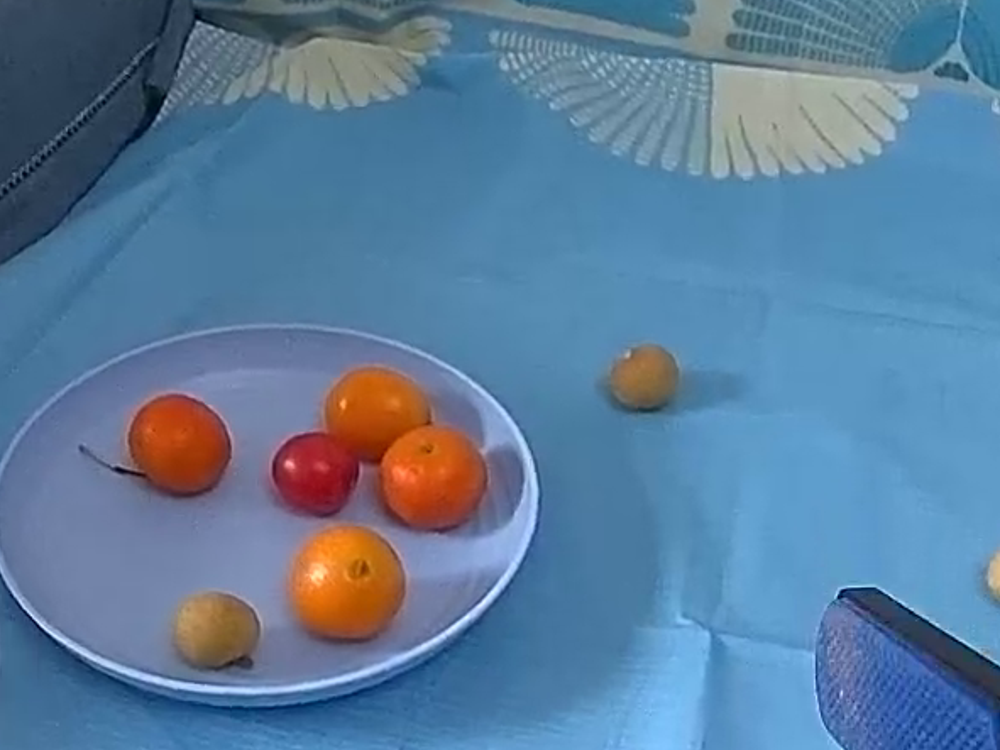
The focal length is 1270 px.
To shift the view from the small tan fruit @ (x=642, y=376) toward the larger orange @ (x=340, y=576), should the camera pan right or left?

left

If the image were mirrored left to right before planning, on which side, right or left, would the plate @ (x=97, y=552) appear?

right

